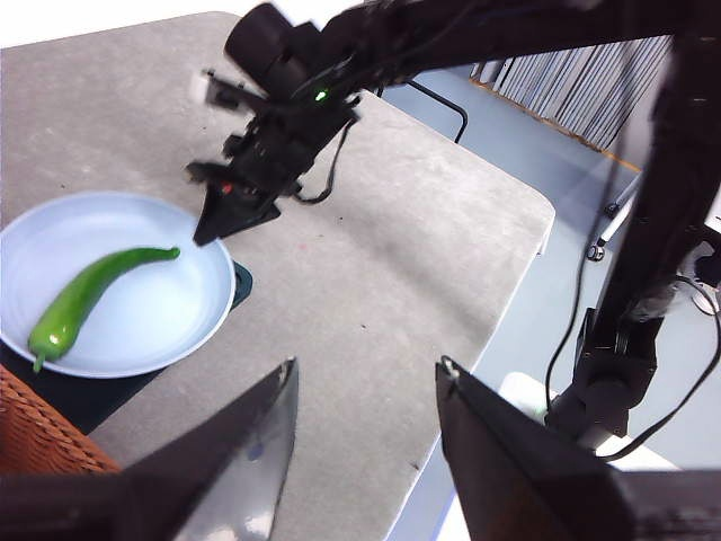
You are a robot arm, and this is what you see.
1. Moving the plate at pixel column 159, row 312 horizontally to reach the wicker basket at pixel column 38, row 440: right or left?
left
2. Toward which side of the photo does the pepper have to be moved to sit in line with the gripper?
right
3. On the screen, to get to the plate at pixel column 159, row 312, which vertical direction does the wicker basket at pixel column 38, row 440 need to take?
up
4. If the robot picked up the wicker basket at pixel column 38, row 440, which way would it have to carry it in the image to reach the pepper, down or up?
up
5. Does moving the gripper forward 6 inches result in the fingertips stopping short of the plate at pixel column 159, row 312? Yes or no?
yes
